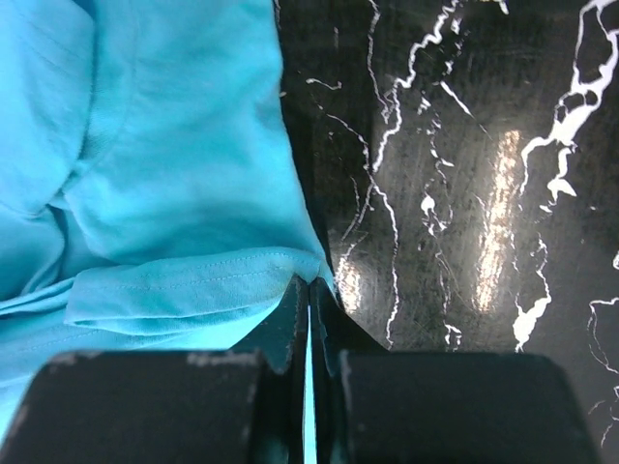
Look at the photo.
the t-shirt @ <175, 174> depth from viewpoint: 15.3 cm
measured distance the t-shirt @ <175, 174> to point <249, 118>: 3.8 cm
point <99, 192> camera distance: 15.2 cm
